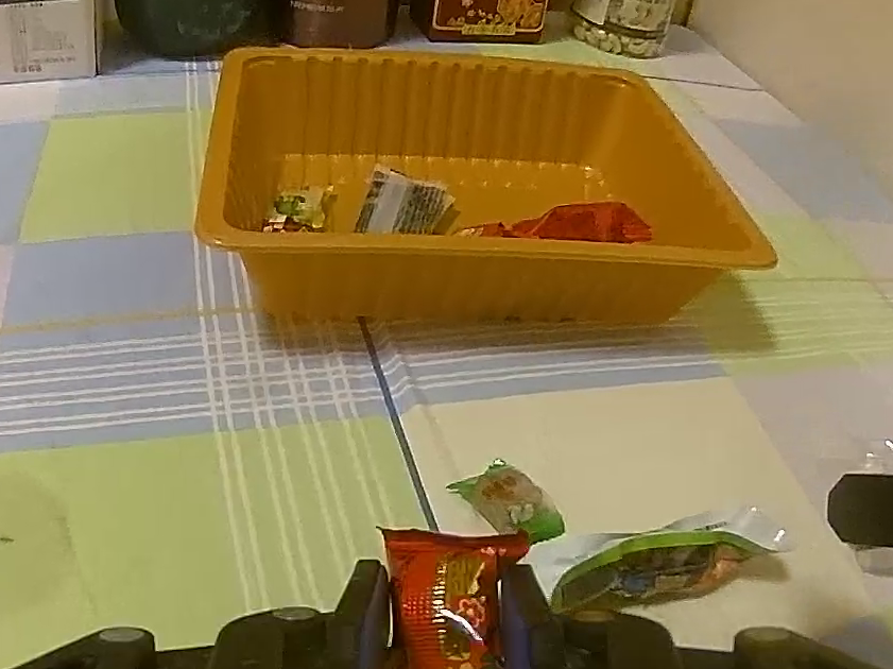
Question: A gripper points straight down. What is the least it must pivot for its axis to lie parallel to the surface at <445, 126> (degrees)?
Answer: ~14°.

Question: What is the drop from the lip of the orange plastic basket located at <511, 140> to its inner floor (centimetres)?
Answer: ~6 cm.

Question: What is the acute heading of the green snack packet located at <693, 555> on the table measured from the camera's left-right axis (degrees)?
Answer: ~16°.

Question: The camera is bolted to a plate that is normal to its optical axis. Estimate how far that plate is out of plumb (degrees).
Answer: ~42°.

